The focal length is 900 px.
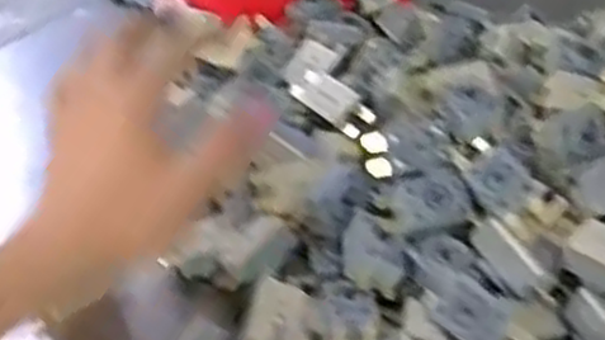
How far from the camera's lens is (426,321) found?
451mm

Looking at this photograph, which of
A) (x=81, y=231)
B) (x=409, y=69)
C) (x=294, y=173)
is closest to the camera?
(x=81, y=231)

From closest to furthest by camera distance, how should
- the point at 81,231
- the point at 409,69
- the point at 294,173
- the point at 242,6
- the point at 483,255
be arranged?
the point at 81,231 < the point at 483,255 < the point at 294,173 < the point at 409,69 < the point at 242,6

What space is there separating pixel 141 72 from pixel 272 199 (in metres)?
0.103

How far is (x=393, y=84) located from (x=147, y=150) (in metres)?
0.199

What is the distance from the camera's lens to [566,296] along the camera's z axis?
0.466 metres

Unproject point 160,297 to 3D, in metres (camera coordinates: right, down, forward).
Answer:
(-0.081, 0.073, 0.516)

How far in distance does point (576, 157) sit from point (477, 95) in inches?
2.56

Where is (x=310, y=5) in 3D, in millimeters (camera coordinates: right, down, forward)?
(6, -127, 697)

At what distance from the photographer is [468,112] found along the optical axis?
1.704ft

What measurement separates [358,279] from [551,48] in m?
0.215

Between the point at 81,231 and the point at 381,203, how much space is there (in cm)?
16.7

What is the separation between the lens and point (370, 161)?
0.536 meters

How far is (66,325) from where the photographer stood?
50.1 cm

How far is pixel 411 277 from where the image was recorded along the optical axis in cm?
47.7

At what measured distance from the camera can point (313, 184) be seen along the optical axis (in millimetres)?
511

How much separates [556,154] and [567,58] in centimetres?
8.1

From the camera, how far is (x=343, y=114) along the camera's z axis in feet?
1.900

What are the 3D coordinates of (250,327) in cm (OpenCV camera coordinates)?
(-2.7, 8.1, 46.9)

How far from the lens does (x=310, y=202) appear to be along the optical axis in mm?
500

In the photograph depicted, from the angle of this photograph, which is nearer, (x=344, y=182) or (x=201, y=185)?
(x=201, y=185)

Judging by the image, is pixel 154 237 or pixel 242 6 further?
pixel 242 6

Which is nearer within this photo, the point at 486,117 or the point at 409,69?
the point at 486,117
